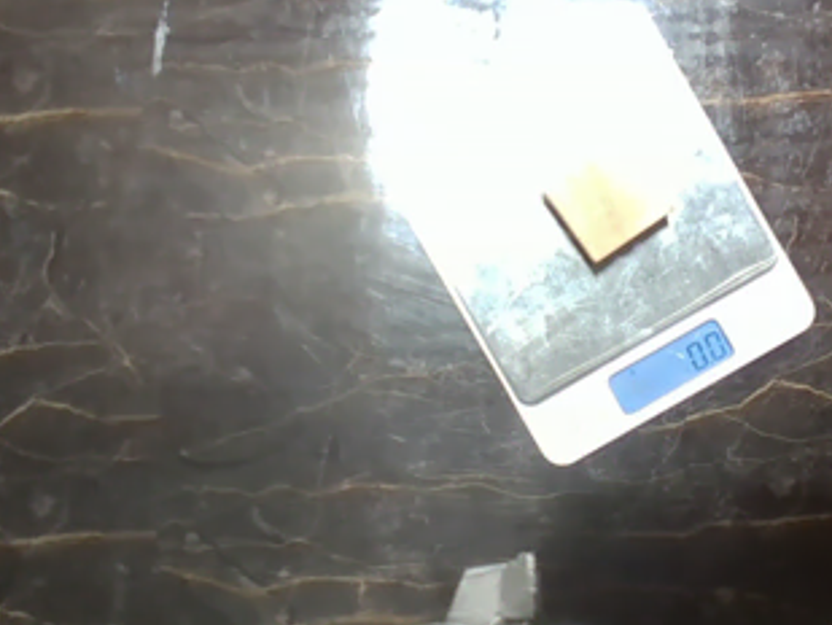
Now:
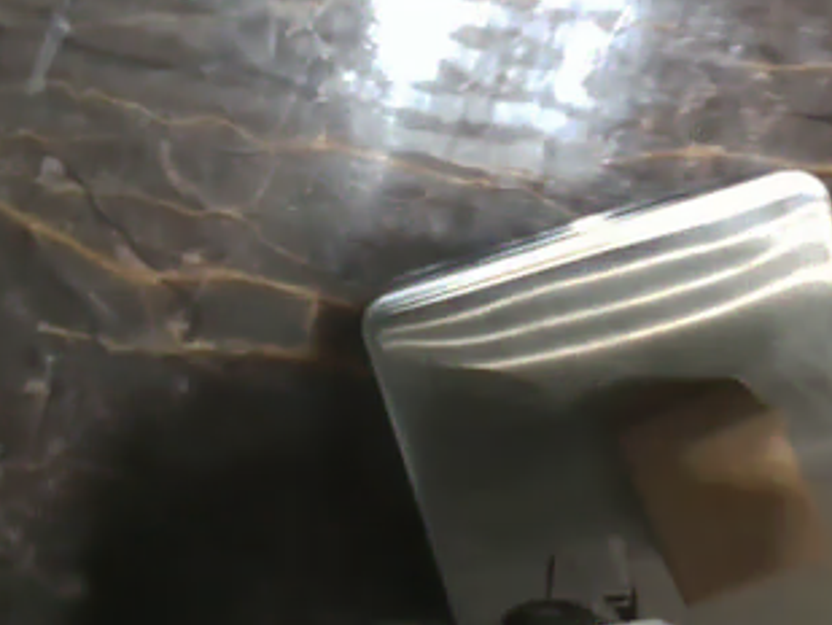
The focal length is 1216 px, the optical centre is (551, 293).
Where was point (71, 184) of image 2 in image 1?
[189, 123]
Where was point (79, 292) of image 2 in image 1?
[206, 187]
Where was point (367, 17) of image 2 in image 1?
out of view
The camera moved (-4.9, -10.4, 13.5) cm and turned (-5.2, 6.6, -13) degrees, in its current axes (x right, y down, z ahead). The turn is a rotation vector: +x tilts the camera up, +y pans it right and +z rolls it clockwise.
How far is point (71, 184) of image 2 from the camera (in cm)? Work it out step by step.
Same point in image 1: (189, 123)
Lens distortion: small
Corrected for the turn = (189, 123) rotated by (5.2, -6.6, 13) degrees = (87, -99)
Shift in y = -99 - 184 = -283 px
Pixels from centre = -99 - 293 = -392 px
Depth = (focal length · move down - pixels from centre · move ahead) / shift = (1216 · (-10.4) - (-392) · 13.5) / (-283) = (-12646.4 - (-5292)) / (-283) = -7354.4 / (-283) = 26.0 cm
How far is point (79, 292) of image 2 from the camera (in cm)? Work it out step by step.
Same point in image 1: (206, 187)
Lens distortion: small
Corrected for the turn = (206, 187) rotated by (5.2, -6.6, 13) degrees = (91, -27)
Shift in y = -27 - 292 = -319 px
Pixels from centre = -27 - 293 = -320 px
Depth = (focal length · move down - pixels from centre · move ahead) / shift = (1216 · (-10.4) - (-320) · 13.5) / (-319) = (-12646.4 - (-4320)) / (-319) = -8326.4 / (-319) = 26.1 cm
